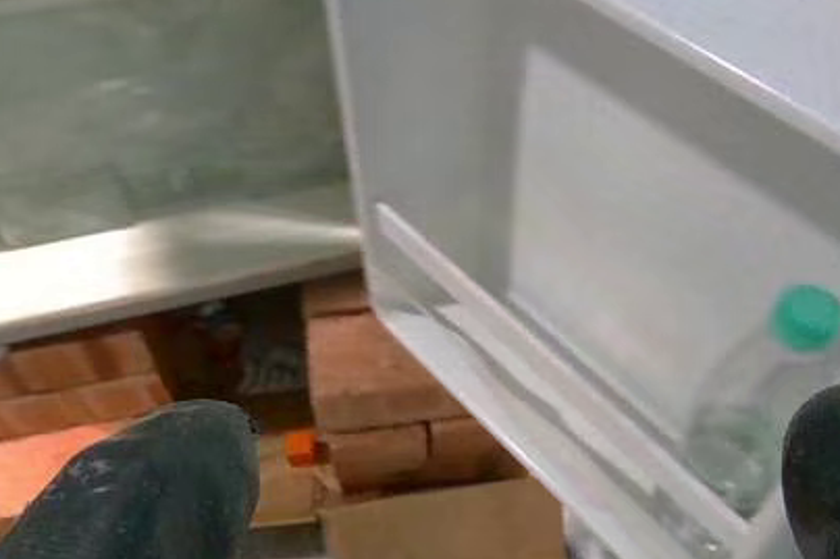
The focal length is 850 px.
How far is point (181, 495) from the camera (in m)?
0.076
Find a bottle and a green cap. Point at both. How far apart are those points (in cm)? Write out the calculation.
Bottle: at (762, 381), depth ≈ 41.2 cm
Green cap: at (807, 316), depth ≈ 36.0 cm
Offset across the image ≈ 2.6 cm
Depth offset = 41.2 - 36.0 = 5.2 cm
Distance = √(offset across the image² + depth offset²) = √(2.6² + 5.2²) = 5.8 cm
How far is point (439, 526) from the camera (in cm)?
80.5
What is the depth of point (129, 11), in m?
0.600
